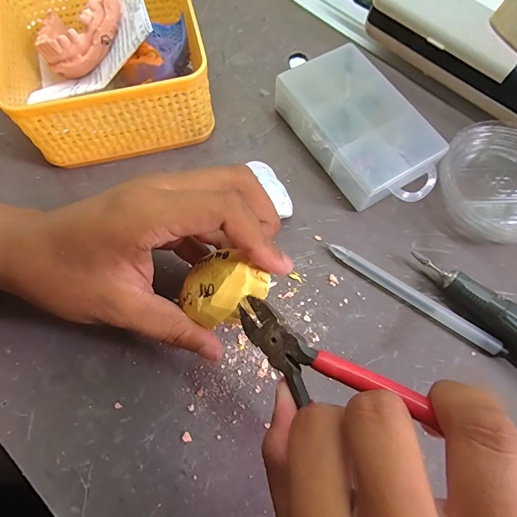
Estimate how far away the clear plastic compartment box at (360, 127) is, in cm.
27.2
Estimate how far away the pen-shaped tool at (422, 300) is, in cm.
24.2
